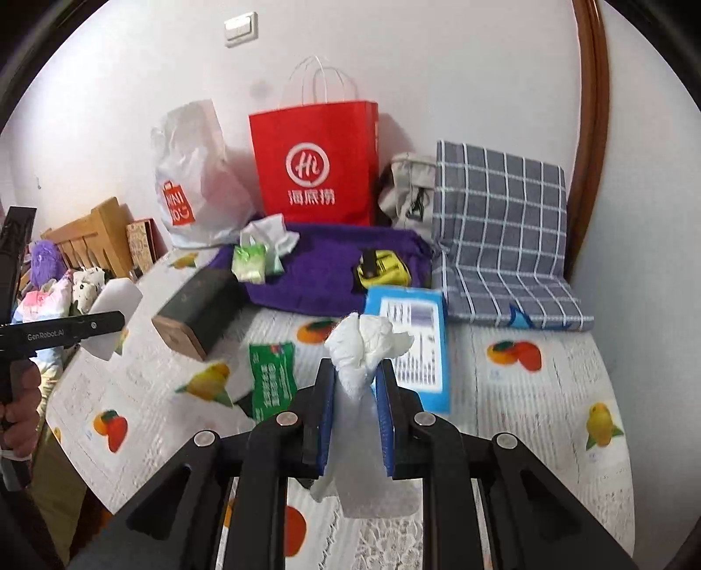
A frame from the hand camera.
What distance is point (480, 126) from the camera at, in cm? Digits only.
44.2
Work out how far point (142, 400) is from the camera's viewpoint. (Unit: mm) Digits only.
251
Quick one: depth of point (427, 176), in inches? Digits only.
17.0
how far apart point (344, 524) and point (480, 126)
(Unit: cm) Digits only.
67.7
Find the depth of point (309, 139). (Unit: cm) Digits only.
42.0
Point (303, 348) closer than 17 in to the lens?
Yes
